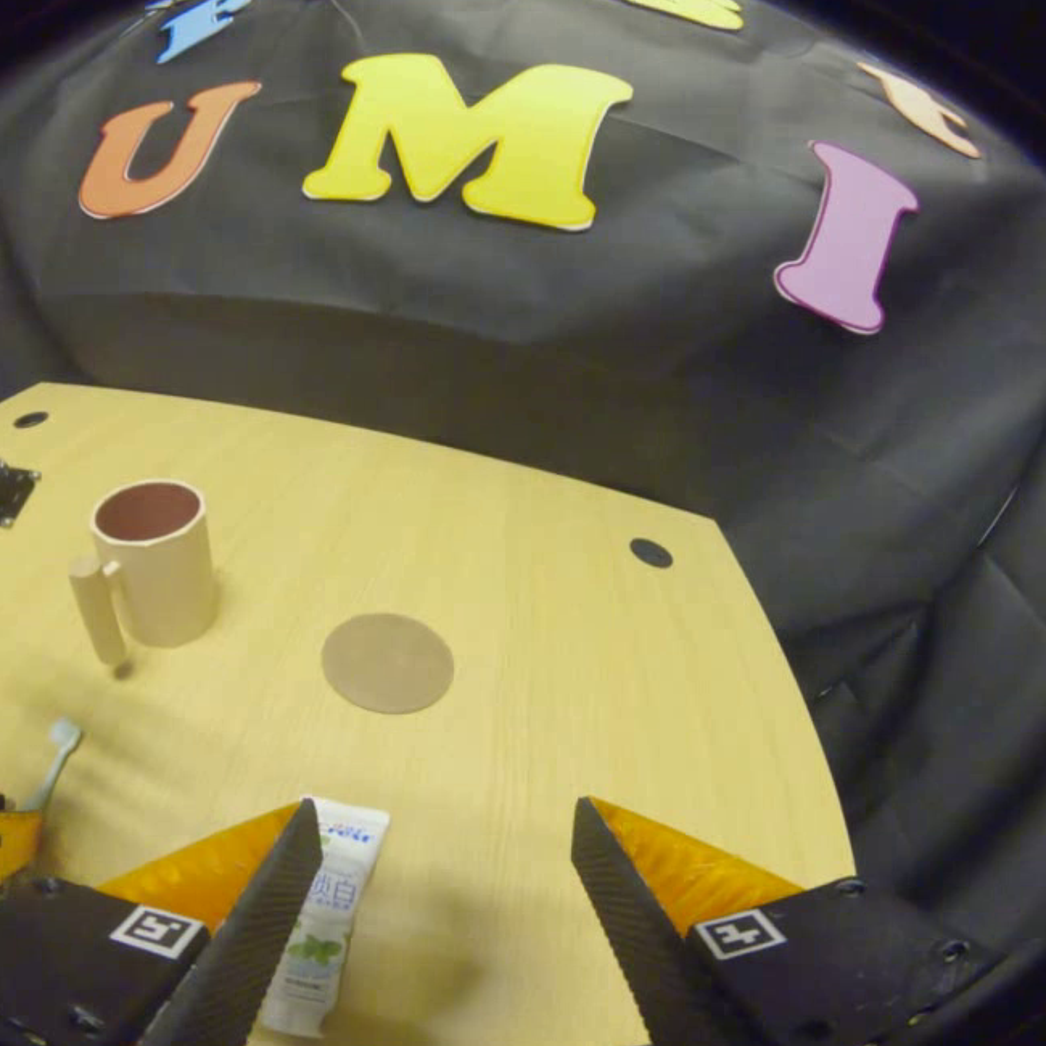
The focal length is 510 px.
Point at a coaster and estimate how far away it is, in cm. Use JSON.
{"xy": [385, 655], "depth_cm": 35.7}
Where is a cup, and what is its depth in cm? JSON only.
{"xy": [150, 575], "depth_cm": 27.2}
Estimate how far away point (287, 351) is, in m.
0.593
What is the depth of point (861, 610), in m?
0.661
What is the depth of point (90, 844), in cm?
19.0
